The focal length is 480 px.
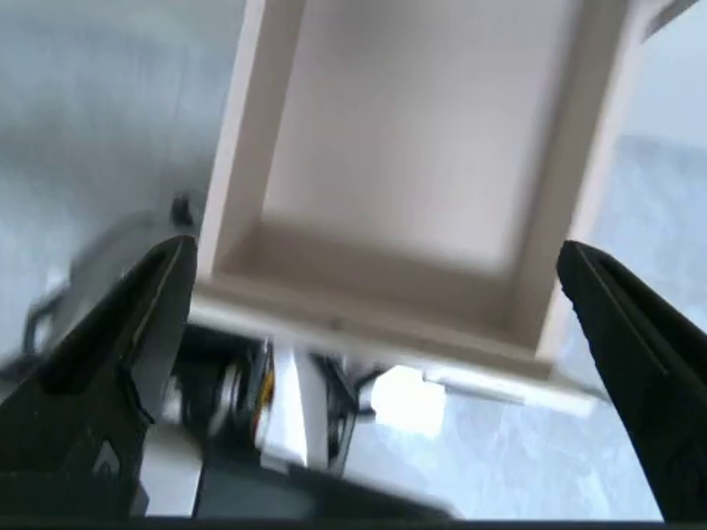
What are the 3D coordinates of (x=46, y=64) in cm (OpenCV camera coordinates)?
(-64.4, -42.2, 99.1)

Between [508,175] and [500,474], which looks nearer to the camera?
[508,175]

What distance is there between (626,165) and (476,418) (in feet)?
1.92

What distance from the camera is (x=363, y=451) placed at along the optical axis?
103.1cm

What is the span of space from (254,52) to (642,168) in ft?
2.66

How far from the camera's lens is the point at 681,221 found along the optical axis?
3.083 ft

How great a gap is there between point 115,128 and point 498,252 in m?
0.83

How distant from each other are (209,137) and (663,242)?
924mm

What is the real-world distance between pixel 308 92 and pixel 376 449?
0.76 metres

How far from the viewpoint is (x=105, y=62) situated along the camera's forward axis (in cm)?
97.9

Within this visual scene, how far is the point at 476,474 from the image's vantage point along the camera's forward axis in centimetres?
102.0

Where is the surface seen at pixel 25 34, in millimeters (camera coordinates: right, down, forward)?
(-685, -482, 987)

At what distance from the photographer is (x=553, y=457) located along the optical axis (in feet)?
3.28

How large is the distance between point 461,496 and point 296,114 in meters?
0.86

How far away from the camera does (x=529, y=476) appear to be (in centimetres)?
101.1

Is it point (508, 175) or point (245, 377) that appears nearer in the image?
point (508, 175)

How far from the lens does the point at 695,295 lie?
955 millimetres

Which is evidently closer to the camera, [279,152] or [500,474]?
[279,152]

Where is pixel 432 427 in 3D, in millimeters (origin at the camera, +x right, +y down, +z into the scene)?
(164, 341, 1012)

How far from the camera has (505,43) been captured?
1.916 ft

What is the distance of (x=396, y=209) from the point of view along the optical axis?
1.998ft
